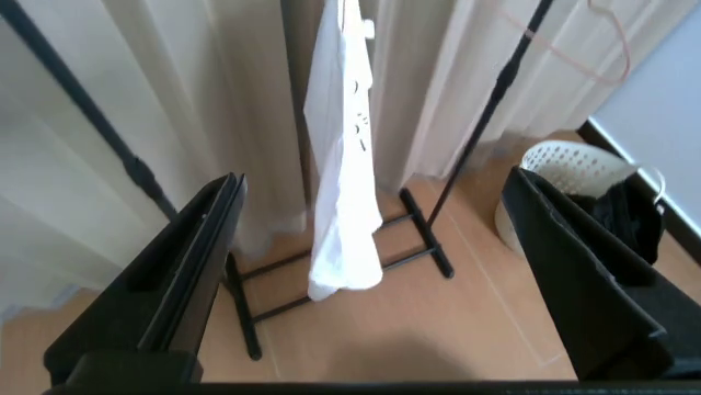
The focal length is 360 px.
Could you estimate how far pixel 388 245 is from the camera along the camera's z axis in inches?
57.23

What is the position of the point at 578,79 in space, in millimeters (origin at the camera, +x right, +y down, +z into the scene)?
(909, -467, 1374)

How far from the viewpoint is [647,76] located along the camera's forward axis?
55.70 inches

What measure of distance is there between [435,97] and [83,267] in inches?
49.67

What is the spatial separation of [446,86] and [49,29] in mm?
986

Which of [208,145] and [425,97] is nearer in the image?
[208,145]

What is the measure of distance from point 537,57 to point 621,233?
612 mm

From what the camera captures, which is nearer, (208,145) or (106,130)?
(106,130)

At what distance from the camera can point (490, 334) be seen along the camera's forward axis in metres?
1.271

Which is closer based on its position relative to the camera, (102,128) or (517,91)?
(102,128)

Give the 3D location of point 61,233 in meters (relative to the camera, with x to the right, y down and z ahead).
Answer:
(-0.742, 0.089, 0.914)

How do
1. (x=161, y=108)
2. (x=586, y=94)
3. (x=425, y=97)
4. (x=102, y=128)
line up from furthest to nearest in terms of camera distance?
1. (x=586, y=94)
2. (x=425, y=97)
3. (x=161, y=108)
4. (x=102, y=128)

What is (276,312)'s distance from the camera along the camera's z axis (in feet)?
4.239

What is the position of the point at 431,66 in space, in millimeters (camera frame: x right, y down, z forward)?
(234, -368, 984)

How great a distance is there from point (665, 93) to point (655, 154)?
0.250 m

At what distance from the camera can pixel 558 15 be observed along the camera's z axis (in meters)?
0.981

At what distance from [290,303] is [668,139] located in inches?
64.59

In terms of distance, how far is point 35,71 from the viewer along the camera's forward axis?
0.582 metres

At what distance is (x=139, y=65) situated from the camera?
0.661m

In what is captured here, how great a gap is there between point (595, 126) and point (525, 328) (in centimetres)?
103.7

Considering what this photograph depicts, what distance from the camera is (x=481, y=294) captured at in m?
1.348

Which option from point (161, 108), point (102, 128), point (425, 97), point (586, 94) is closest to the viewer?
point (102, 128)

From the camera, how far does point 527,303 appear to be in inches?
52.35
